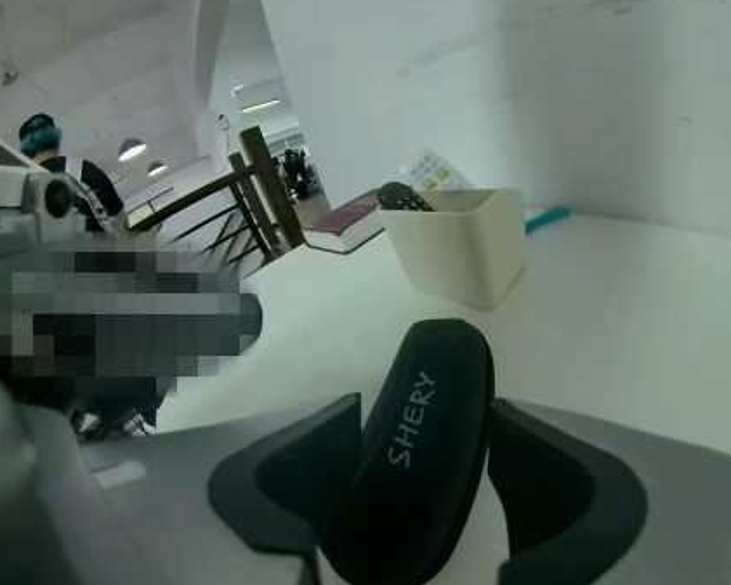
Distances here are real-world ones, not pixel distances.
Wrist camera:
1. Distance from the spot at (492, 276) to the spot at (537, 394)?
The segment joining the spot at (537, 394) and the spot at (492, 276) has a length of 0.103 metres.
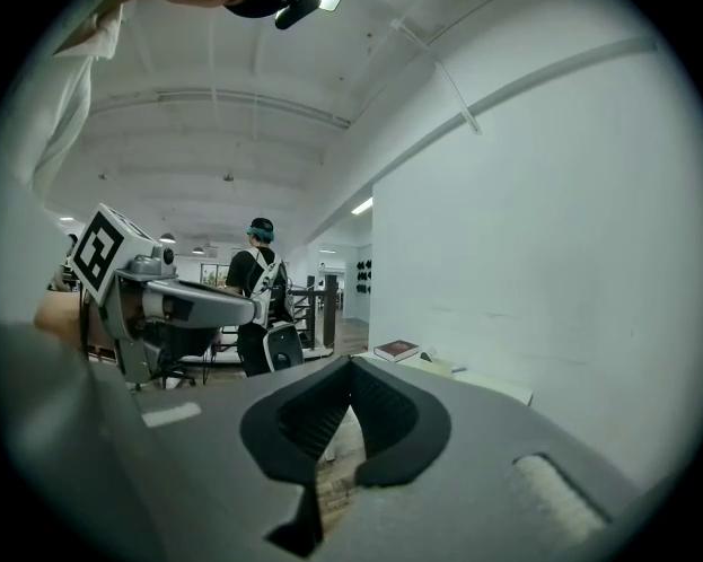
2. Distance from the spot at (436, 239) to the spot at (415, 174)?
The segment joining the spot at (415, 174) and the spot at (436, 239) has a length of 0.526 metres.
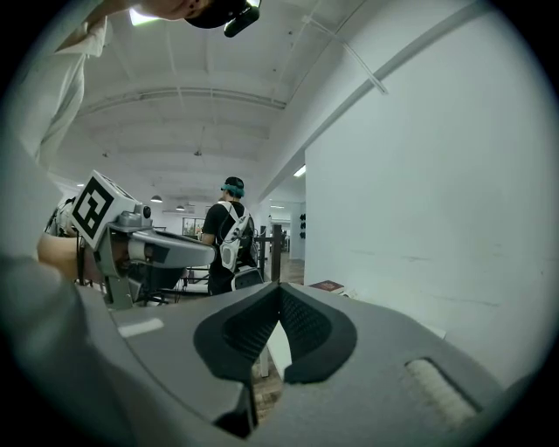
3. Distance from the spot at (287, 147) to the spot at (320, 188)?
The segment joining the spot at (320, 188) and the spot at (287, 147) has a length of 1.053 metres.
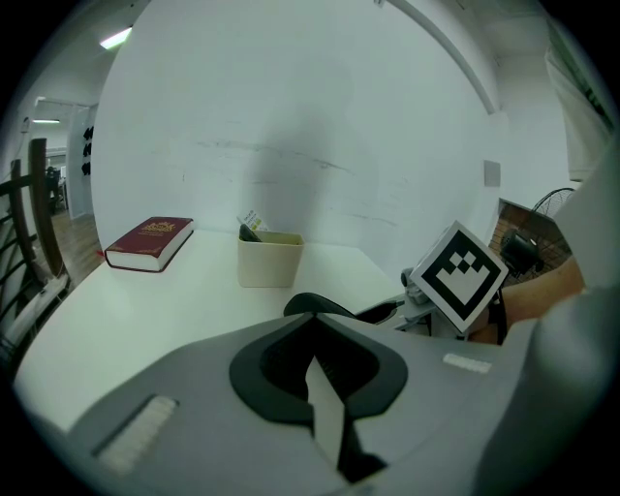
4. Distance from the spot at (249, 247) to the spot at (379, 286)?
The segment joining the spot at (379, 286) and the spot at (249, 247) has a length of 0.354 metres.
